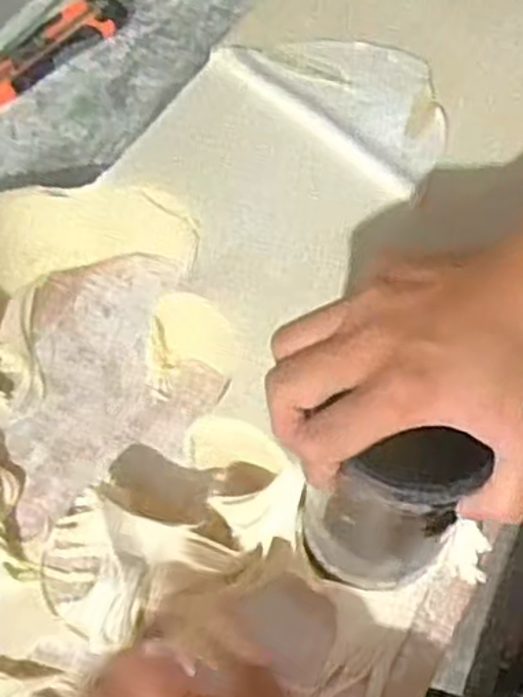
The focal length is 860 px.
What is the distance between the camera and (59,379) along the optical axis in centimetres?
57.7

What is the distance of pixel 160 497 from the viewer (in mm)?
527

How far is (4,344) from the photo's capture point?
0.578 metres

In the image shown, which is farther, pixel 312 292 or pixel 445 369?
pixel 312 292

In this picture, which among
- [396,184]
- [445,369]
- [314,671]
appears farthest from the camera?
[396,184]

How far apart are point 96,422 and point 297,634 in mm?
183

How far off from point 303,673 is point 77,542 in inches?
5.99

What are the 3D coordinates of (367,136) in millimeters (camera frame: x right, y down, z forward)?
(73, -145, 582)

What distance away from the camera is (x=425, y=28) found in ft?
2.078

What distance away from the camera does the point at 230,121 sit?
582 millimetres

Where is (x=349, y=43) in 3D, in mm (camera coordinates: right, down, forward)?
(64, -223, 620)

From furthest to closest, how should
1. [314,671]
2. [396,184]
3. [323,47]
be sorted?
[323,47] > [396,184] > [314,671]

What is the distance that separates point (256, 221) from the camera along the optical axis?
21.81 inches

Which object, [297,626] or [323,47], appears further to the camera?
[323,47]

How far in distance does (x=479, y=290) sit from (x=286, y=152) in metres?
0.271

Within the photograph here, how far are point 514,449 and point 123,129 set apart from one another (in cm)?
47.6

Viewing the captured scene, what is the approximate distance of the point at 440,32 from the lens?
636 mm

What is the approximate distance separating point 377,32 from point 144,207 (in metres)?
0.222

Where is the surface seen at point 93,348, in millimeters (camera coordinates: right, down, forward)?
(-111, 0, 589)

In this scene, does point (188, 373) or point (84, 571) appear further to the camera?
point (188, 373)

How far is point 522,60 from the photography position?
2.056 ft

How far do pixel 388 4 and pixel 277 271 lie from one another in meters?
0.250

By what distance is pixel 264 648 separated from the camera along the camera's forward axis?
0.493 metres
